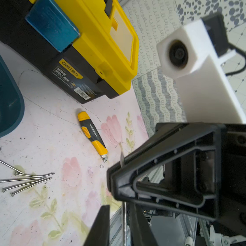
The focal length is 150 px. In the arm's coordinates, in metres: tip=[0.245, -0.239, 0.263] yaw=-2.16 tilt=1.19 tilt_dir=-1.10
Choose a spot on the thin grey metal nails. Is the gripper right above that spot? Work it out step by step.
Thin grey metal nails: pixel (20, 179)
Spot straight below the gripper: (0, 211)
Gap right in the picture ≈ 0.015 m
Gap up in the picture ≈ 0.048 m
Picture right, in the arm's axes = (cos(yaw), sin(yaw)) = (cos(-2.16), sin(-2.16)) = (-0.556, -0.831)
Picture up, in the arm's axes = (-sin(yaw), cos(yaw)) = (0.831, -0.556)
Move = gap right * picture right + gap up * picture up = 0.015 * (-0.556, -0.831) + 0.048 * (0.831, -0.556) = (0.032, -0.039) m
Goal = tip + move = (0.245, -0.239) + (0.032, -0.039) = (0.277, -0.278) m
Distance to move = sqrt(0.032^2 + (-0.039)^2) = 0.050 m
Lined up (within 0.02 m)? 0.050 >= 0.02, so no
